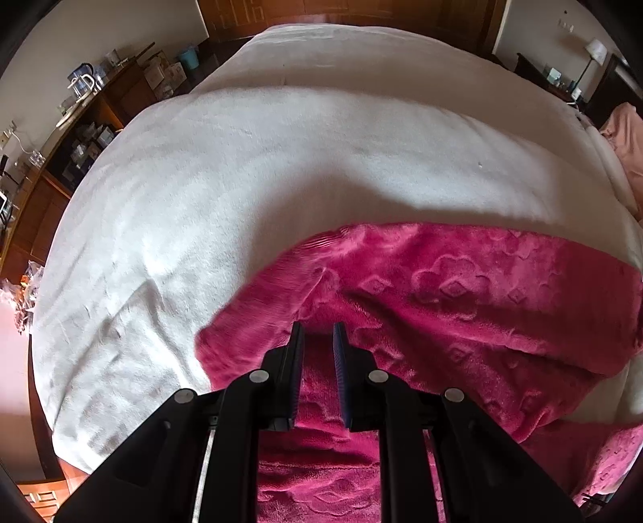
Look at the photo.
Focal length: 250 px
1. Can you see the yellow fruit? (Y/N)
N
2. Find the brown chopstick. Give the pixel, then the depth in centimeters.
not in view
3. Could you work out the distance between the white bed cover located at (281,160) and the point at (483,287)?
25.2cm
4. How far does the point at (364,124) lie from the point of view of this shot?
26.5cm
5. From the camera's point of view, is the point at (184,95) or the point at (426,351) farther away?
the point at (184,95)
